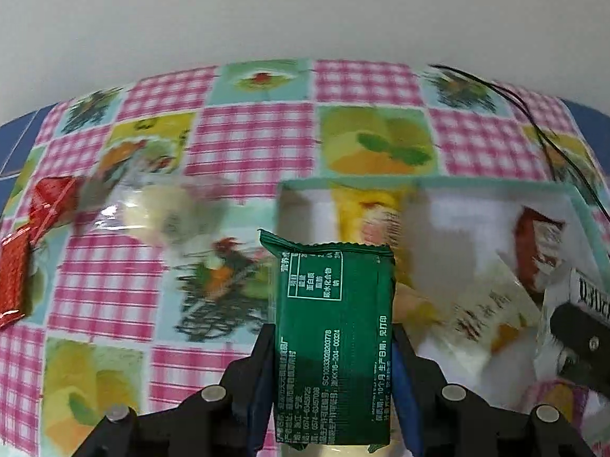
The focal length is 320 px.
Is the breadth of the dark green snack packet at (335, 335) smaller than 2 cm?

No.

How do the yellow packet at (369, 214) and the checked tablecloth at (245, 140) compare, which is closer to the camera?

The yellow packet is closer.

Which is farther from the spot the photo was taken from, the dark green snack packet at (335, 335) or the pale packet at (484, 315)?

That's the pale packet.

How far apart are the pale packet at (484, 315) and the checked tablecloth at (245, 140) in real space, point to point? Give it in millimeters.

My estimate is 254 mm.

